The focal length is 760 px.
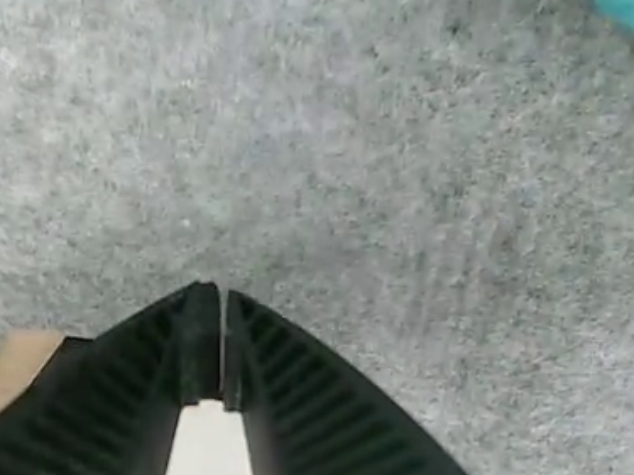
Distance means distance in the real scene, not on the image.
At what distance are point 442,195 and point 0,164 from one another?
0.119 meters

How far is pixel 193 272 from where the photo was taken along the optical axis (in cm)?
22.0

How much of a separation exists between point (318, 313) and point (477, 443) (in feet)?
0.239

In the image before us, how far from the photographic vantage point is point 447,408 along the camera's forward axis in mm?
249

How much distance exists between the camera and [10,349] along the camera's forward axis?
0.236m

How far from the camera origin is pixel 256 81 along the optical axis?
187 mm

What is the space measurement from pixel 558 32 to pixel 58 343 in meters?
0.169

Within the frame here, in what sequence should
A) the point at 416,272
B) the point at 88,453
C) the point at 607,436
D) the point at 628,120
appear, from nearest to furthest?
the point at 88,453 < the point at 628,120 < the point at 416,272 < the point at 607,436

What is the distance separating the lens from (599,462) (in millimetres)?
260

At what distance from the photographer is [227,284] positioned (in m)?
0.222

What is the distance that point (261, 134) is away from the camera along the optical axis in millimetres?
196

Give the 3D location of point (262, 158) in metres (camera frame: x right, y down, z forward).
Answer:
(-0.014, -0.021, 0.200)

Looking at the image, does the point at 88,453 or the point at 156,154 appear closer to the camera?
the point at 88,453

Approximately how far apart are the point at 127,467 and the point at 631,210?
16.2cm

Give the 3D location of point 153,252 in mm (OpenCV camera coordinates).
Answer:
(-47, 4, 216)

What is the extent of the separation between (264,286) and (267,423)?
0.120 m

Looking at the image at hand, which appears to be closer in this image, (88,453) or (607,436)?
(88,453)

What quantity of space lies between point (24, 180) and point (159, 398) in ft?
0.383

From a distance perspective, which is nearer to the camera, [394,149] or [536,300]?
[394,149]

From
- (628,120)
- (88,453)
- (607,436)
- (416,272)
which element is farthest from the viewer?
(607,436)

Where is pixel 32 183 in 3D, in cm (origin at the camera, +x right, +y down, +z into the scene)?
(-7.7, -1.5, 20.3)

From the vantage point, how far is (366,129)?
195 millimetres

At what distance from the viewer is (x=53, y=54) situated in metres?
0.183
